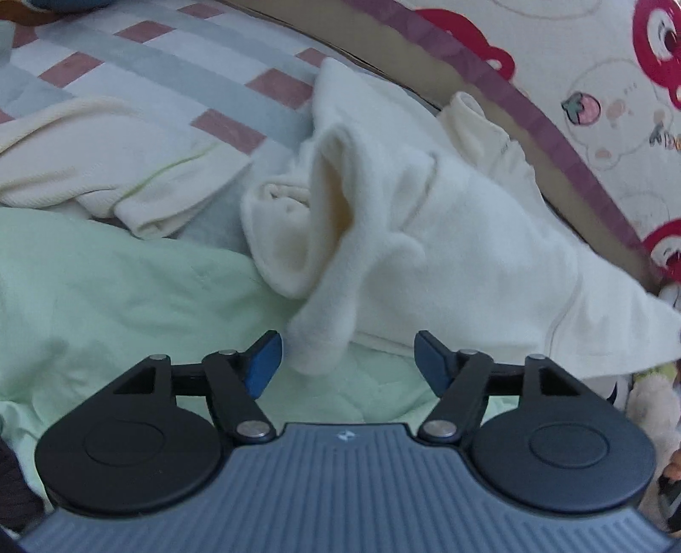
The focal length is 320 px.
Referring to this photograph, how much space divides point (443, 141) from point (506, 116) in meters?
0.19

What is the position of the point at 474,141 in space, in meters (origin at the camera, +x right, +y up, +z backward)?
(0.182, 0.174, -0.396)

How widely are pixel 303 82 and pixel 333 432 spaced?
15.64 inches

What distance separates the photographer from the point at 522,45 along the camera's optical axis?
35.6cm

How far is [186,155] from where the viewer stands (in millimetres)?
211

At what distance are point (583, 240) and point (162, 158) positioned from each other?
78.2cm

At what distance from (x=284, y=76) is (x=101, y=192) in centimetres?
27.4

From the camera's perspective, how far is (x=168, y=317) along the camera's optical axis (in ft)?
0.50

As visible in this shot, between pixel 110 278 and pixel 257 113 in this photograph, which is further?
pixel 257 113

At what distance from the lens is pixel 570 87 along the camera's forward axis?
14.66 inches

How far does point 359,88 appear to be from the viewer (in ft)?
1.09

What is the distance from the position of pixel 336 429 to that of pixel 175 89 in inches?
13.18

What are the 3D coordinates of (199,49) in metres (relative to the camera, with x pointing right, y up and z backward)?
(-0.183, 0.273, -0.305)

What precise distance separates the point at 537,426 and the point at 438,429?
24mm

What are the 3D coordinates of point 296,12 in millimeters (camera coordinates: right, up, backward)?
(-82, 437, -416)

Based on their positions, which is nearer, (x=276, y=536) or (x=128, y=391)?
(x=276, y=536)

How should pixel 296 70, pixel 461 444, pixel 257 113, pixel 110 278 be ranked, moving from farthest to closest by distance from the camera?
1. pixel 296 70
2. pixel 257 113
3. pixel 110 278
4. pixel 461 444

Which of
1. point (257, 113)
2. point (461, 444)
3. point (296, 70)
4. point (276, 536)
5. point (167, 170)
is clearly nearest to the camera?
point (276, 536)

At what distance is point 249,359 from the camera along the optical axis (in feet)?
0.33

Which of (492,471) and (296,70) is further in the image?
(296,70)

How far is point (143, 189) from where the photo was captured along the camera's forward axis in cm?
17.4

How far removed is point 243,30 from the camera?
372mm

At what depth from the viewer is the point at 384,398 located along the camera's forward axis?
0.19 m
